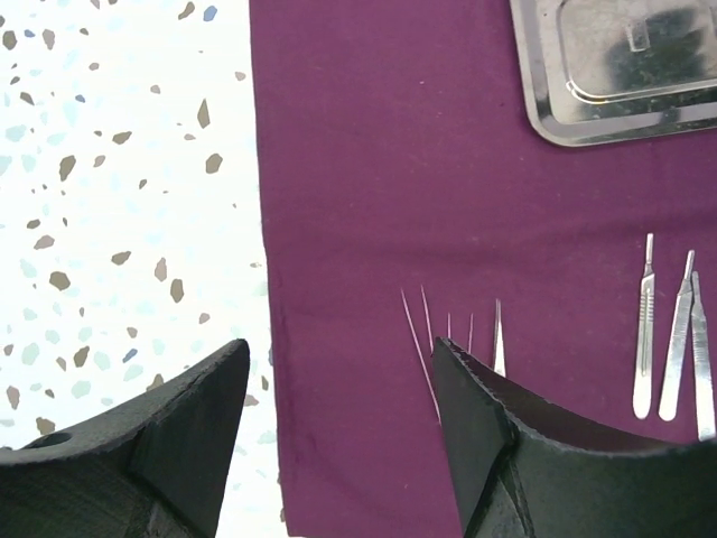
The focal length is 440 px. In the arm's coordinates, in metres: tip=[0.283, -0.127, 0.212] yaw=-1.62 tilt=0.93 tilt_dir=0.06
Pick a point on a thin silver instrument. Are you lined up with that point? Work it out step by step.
Thin silver instrument: pixel (680, 322)
Where the gripper would land if it went straight down: (388, 323)
Gap right in the picture ≈ 0.214 m
Gap up in the picture ≈ 0.003 m
Picture right, in the arm's axes = (cos(yaw), sin(yaw)) = (cos(-1.62), sin(-1.62)) = (-0.049, -0.999)
Picture up, in the arm's axes = (-sin(yaw), cos(yaw)) = (0.999, -0.049)
Move = gap right * picture right + gap up * picture up = 0.214 * (-0.049, -0.999) + 0.003 * (0.999, -0.049) = (-0.007, -0.214) m
Goal = tip + move = (0.283, -0.127) + (-0.007, -0.214) = (0.276, -0.341) m
Length of the move = sqrt((-0.007)^2 + (-0.214)^2) = 0.214 m
Lined up (within 0.02 m)? 0.214 >= 0.02, so no
